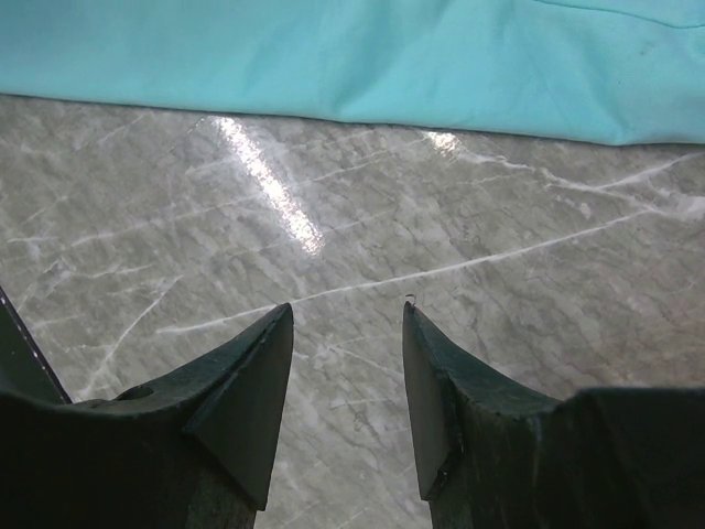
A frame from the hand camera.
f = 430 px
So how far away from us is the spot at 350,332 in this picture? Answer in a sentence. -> The spot at 350,332 lies at roughly 28.3 cm from the camera.
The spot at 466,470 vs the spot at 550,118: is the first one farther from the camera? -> no
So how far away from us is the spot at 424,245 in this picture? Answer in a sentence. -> The camera sees the spot at 424,245 at a depth of 26.8 cm.
